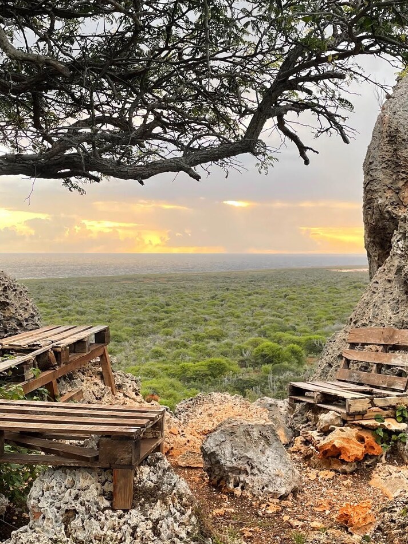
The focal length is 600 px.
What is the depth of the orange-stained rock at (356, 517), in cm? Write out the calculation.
Endpoints: (335, 518), (376, 518)
Physical span ≈ 34.6 cm
Span in the image = 376 - 335 = 41 px
Depth = focal length × physical span / span in the image = 600 × 34.6 / 41 = 506.3 cm
